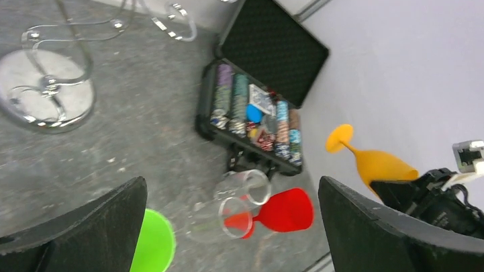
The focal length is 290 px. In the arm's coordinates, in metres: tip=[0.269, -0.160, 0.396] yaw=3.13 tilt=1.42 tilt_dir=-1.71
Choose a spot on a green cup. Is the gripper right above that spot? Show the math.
Green cup: pixel (155, 248)
Where the gripper would land: (64, 260)
Error right in the image ~ 0.070 m
Error up in the image ~ 0.006 m
Image right, in the arm's axes = (cos(yaw), sin(yaw)) = (cos(3.13), sin(3.13)) = (-1.000, 0.012)
Image up, in the arm's axes = (-sin(yaw), cos(yaw)) = (-0.012, -1.000)
Move = error right * image right + error up * image up = 0.070 * (-1.000, 0.012) + 0.006 * (-0.012, -1.000) = (-0.070, -0.005) m
New position = tip + move = (0.269, -0.160) + (-0.070, -0.005) = (0.199, -0.165) m
Length of the move = sqrt((-0.070)**2 + (-0.005)**2) = 0.070 m
Lined up (within 0.02 m)? 0.070 >= 0.02, so no
